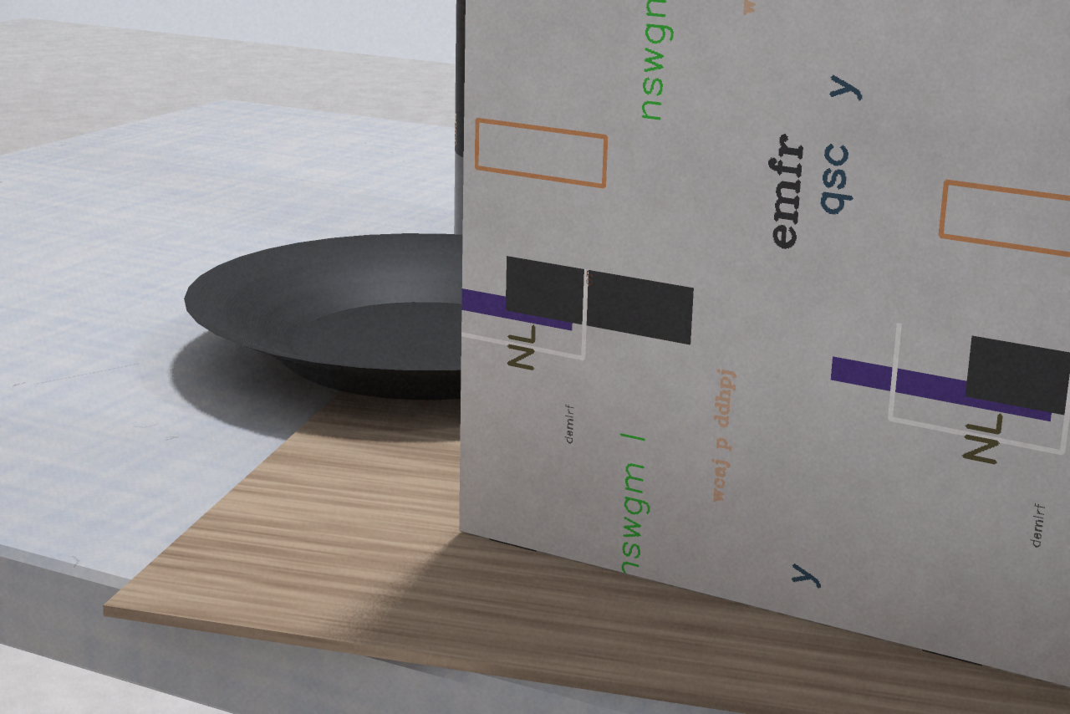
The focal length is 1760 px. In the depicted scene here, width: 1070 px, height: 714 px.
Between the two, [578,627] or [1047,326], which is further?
[578,627]

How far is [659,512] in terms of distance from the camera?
1.312 feet

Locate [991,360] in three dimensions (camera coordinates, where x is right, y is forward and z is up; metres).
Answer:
(0.091, 0.352, -0.001)

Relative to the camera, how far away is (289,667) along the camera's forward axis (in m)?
0.390

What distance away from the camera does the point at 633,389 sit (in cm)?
39.4

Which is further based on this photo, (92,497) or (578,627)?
(92,497)

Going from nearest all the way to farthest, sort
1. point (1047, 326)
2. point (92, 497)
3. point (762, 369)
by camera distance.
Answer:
1. point (1047, 326)
2. point (762, 369)
3. point (92, 497)

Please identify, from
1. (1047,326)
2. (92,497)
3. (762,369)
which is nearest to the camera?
(1047,326)

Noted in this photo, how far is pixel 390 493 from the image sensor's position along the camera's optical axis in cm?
45.2

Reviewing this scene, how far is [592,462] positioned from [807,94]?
0.330 feet

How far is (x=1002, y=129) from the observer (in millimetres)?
339

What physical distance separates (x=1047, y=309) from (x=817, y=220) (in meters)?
0.050

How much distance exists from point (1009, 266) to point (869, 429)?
4.7cm

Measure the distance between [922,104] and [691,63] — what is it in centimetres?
5.0

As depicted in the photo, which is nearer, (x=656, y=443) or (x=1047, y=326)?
(x=1047, y=326)

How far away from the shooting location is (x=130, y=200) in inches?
29.67

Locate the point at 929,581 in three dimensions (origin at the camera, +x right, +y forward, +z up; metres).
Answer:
(0.083, 0.372, -0.047)

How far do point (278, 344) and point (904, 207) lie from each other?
24.5 cm

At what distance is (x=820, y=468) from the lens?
1.237ft

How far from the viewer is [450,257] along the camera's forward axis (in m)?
0.615

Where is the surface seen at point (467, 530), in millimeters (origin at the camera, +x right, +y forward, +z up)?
(-16, 428, -42)

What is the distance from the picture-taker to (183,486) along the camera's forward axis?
0.460m

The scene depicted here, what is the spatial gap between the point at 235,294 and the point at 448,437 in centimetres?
11.2
